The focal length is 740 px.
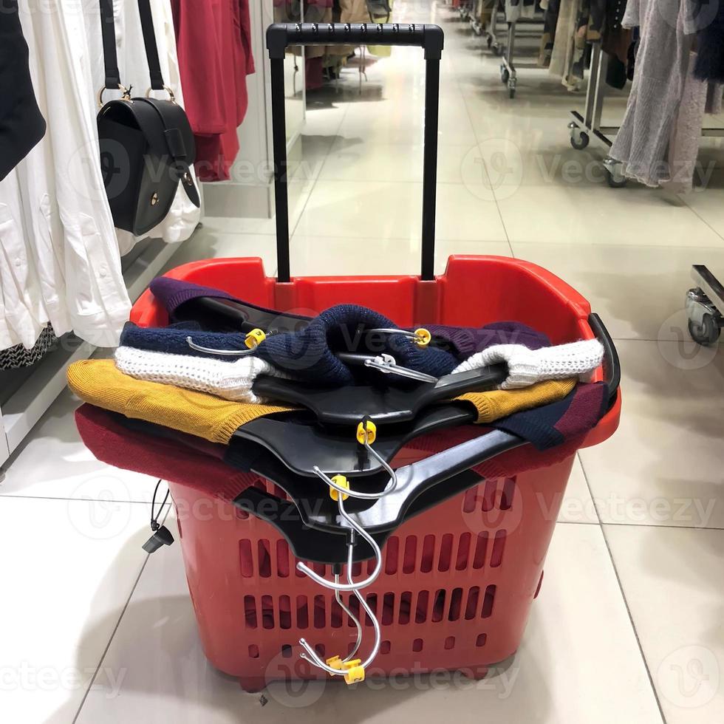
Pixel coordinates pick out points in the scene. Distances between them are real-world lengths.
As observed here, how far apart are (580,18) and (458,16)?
4.63 meters

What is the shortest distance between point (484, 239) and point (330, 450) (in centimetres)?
163

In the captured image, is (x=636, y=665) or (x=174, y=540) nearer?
(x=636, y=665)

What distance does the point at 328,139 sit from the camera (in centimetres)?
313

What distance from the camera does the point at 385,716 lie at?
771 millimetres

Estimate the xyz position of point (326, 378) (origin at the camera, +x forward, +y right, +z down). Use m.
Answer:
(0.59, -0.03, 0.01)

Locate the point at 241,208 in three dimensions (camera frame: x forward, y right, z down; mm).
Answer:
(2234, -367, -465)

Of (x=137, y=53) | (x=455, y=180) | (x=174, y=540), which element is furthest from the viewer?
(x=455, y=180)

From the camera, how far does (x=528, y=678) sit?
0.82 m

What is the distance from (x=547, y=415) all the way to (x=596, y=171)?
234 centimetres

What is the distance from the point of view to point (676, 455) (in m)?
1.19

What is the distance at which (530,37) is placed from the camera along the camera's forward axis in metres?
5.22

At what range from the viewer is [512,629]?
0.78 m

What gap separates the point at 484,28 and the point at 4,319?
5.60 m

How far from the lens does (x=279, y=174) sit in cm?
85

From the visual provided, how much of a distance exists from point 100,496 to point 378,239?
1210 mm

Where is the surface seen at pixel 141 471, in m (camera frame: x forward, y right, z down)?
(0.61, -0.18, 0.09)

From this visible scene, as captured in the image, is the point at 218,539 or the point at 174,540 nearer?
the point at 218,539

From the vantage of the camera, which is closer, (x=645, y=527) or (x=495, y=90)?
(x=645, y=527)

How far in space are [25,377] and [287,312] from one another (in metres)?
0.67

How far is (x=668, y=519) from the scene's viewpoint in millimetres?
1058

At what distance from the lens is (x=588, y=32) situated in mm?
2574

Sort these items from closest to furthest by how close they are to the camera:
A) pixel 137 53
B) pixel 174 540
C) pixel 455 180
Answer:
pixel 174 540 < pixel 137 53 < pixel 455 180
